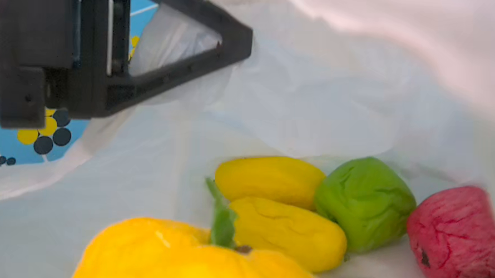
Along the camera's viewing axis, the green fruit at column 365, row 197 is 30.3 centimeters out.
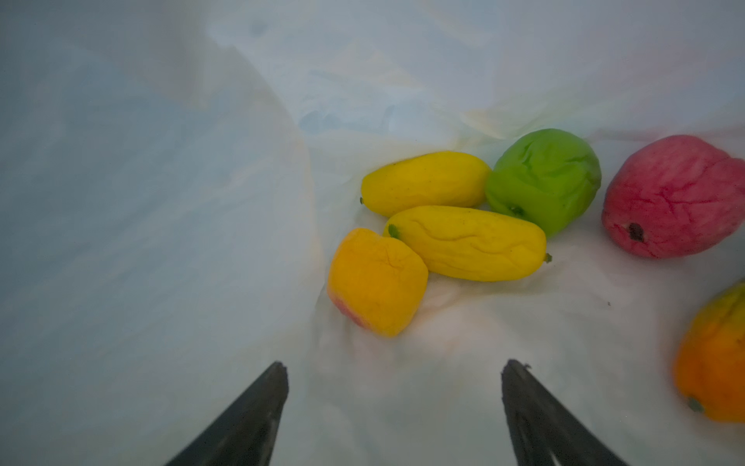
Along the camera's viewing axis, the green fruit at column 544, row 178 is 17.8 centimeters out.
